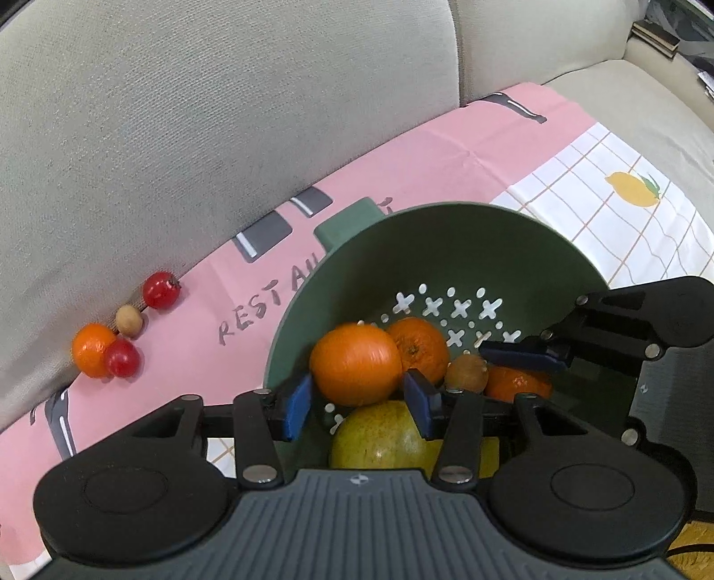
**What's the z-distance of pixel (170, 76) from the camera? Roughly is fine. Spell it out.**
Sixteen centimetres

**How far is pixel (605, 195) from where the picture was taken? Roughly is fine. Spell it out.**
Twenty-four centimetres

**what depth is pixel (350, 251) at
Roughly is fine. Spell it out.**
Fourteen centimetres

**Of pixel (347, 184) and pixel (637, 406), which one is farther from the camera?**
Pixel (347, 184)

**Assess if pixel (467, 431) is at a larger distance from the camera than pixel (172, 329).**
No

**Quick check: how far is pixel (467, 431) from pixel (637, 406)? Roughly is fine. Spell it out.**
Seven centimetres

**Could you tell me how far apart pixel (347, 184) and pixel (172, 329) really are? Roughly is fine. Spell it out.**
Eighteen centimetres

